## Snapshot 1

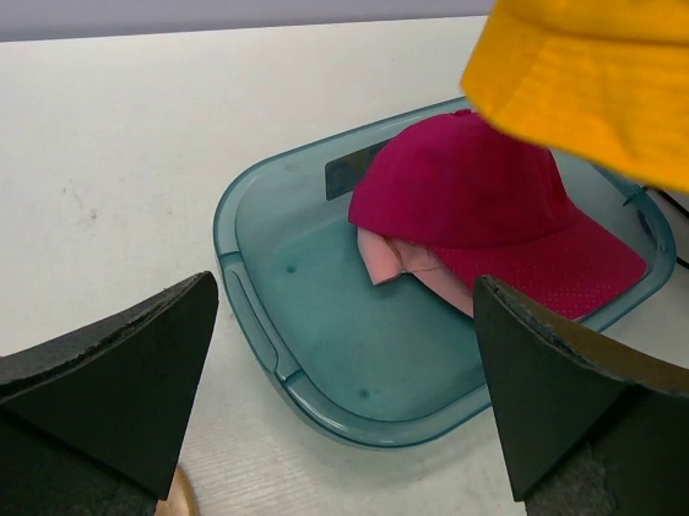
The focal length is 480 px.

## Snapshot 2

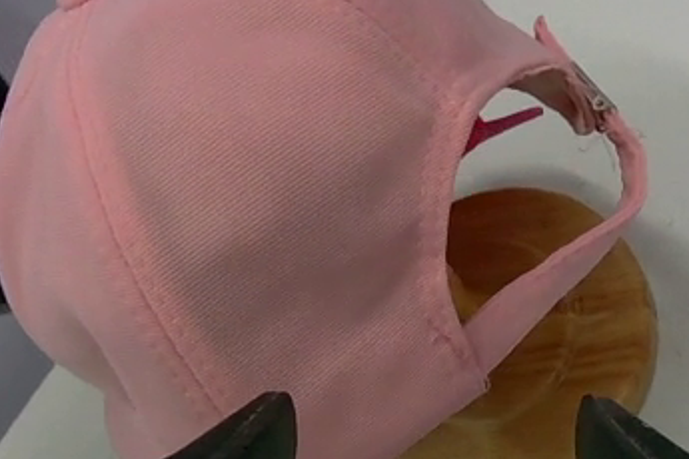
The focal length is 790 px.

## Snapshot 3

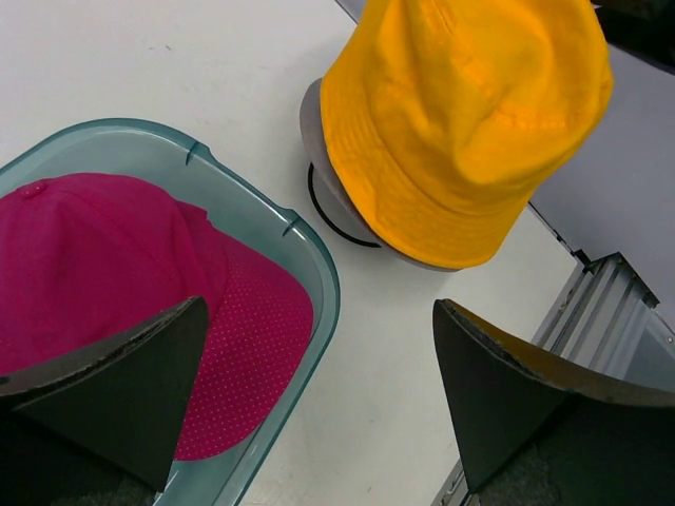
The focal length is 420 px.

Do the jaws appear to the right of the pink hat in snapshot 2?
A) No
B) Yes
B
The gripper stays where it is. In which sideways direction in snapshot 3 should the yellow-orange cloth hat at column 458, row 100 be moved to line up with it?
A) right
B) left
B
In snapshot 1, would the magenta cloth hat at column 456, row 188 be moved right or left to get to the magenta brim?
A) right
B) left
A
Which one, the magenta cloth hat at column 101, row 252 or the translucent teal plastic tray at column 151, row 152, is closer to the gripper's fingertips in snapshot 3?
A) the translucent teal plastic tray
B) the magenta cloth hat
B
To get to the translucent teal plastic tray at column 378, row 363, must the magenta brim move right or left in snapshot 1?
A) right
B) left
B
